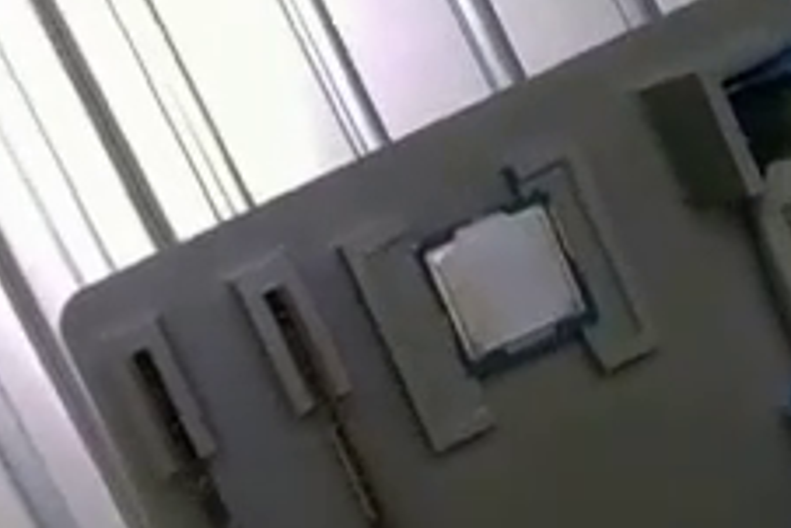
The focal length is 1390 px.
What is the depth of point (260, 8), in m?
0.355
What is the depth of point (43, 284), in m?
0.358
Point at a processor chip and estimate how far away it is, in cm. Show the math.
Location: (505, 288)
Endpoints: (478, 223), (534, 344)
Span in pixels = sqrt((534 - 478)^2 + (344 - 223)^2) = 133 px
Actual span: about 3.3 cm
Depth = focal length * actual span / span in pixels = 1390 * 3.3 / 133 = 34.5 cm
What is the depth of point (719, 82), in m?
0.318
